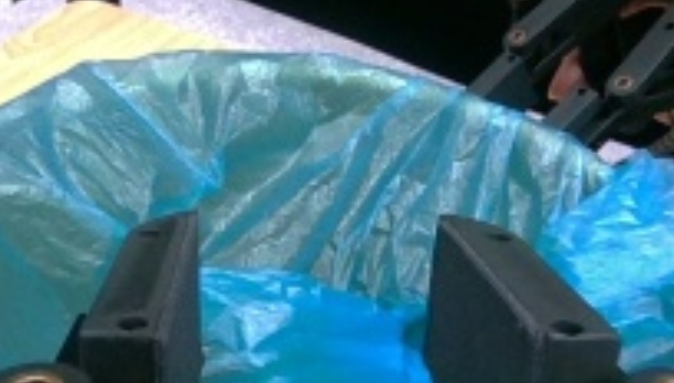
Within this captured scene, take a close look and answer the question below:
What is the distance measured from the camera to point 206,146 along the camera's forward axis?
21.0 cm

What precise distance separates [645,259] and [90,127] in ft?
0.47

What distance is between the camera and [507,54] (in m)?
0.28

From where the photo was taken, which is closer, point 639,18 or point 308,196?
point 308,196

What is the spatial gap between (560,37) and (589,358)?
219 mm

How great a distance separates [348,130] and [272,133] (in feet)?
0.08

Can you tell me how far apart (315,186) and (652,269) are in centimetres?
9.2

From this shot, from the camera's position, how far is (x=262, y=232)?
20.8 centimetres

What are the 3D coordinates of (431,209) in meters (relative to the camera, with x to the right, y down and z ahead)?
(0.027, 0.006, 0.219)

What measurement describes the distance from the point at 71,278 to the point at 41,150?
36 millimetres

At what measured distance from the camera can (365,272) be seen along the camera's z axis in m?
0.21

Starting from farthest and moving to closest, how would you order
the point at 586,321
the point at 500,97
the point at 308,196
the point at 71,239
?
the point at 500,97 > the point at 308,196 > the point at 71,239 > the point at 586,321

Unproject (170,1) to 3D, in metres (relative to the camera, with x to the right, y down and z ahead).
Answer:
(-0.427, -0.481, 1.827)

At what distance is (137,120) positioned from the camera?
0.647 feet

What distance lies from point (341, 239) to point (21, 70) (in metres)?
0.44

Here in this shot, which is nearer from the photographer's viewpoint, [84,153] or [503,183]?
[84,153]

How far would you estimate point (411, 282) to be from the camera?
0.693 ft

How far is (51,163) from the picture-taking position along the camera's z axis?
0.567ft

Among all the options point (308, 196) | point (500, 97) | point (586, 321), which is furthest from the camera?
point (500, 97)

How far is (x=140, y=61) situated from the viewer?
0.688 ft

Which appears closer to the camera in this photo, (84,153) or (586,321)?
(586,321)

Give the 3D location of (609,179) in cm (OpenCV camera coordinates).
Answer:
(7.3, -0.3, 20.6)

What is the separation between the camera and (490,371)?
87mm
